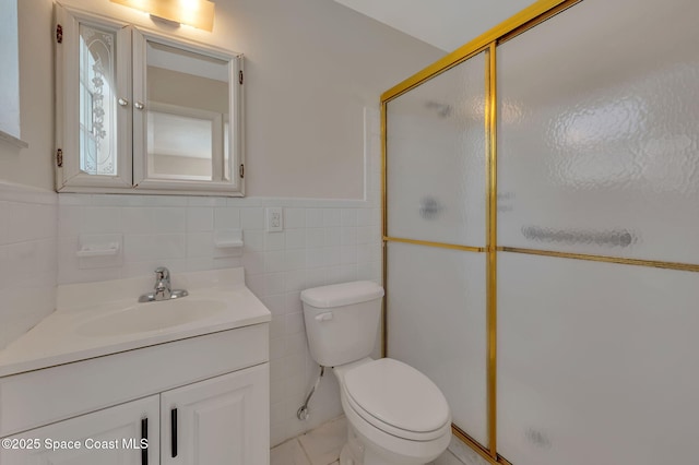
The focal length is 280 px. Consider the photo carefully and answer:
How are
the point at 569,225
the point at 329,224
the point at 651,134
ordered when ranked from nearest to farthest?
the point at 651,134
the point at 569,225
the point at 329,224

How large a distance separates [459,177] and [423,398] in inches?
37.4

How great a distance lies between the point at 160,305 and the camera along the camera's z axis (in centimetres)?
108

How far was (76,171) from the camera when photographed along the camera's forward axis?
1.02 metres

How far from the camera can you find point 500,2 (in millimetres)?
1590

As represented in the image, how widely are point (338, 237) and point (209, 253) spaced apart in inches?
25.9

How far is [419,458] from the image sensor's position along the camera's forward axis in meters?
0.93

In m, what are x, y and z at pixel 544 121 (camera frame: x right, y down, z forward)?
(0.70, -0.40, 1.02)

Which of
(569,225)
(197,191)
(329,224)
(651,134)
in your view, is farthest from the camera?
(329,224)

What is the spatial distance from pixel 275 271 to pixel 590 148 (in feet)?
4.34

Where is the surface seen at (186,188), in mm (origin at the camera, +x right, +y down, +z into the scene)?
(-687, -186, 1193)

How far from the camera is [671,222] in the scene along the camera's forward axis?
77 centimetres

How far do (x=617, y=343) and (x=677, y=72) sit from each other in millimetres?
778

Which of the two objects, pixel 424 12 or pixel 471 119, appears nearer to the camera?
pixel 471 119

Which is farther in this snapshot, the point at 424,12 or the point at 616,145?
the point at 424,12

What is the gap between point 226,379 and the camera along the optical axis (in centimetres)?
89

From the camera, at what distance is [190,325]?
84 cm

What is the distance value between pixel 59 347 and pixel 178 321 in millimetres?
407

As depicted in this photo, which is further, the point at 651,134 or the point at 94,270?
the point at 94,270

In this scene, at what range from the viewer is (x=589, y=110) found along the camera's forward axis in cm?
91

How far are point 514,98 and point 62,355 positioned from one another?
1.62m

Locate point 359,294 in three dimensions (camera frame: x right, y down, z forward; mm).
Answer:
(51, 302, 1389)

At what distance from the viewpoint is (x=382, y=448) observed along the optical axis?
0.96m
